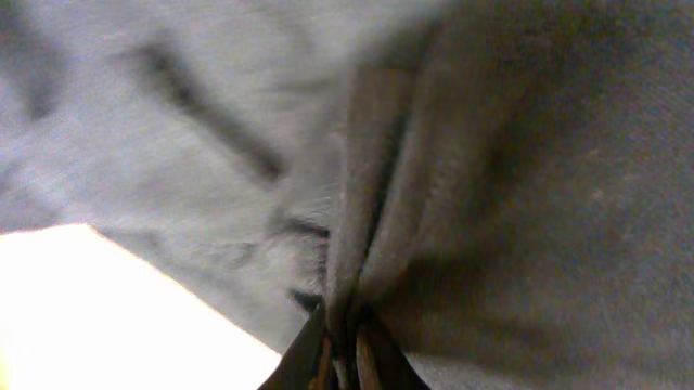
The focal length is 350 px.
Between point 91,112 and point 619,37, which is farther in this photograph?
point 91,112

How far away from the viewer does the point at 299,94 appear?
0.105 m

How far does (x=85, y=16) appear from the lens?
0.117m

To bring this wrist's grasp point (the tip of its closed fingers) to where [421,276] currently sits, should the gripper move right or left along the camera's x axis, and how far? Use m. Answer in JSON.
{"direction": "right", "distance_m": 0.025}

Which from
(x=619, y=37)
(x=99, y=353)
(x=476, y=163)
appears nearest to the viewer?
(x=619, y=37)

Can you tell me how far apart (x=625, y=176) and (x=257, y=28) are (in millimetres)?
108

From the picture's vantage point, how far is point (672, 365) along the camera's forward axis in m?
0.102

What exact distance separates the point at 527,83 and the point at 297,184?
69 millimetres

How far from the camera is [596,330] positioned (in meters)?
0.106

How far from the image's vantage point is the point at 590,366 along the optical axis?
0.360 ft

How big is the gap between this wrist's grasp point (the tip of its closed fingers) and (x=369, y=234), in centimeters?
2.6

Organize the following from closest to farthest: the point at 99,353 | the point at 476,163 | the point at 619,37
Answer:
the point at 619,37 < the point at 476,163 < the point at 99,353

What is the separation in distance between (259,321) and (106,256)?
96 mm

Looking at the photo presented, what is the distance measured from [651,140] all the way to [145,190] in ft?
0.479

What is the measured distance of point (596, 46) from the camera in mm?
81

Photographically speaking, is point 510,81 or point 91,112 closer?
point 510,81

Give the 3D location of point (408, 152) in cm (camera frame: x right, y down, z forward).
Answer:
(1.8, -1.2, 10.0)

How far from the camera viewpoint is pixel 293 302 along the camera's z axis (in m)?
0.146

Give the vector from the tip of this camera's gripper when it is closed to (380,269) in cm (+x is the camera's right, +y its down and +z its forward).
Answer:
(1.1, -1.2, 1.2)

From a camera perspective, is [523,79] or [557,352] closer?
[523,79]

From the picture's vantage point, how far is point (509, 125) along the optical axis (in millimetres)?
95

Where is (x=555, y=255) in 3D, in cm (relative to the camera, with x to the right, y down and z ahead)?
(6.3, 1.8, 10.3)

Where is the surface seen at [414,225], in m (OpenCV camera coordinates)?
(0.021, 0.010, 0.106)

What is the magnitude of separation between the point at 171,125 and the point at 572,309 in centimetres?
13.4

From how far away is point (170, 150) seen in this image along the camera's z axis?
109mm

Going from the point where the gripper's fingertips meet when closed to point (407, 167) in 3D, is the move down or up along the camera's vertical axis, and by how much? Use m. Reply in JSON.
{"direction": "up", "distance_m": 0.042}

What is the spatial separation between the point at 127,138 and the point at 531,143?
12.2cm
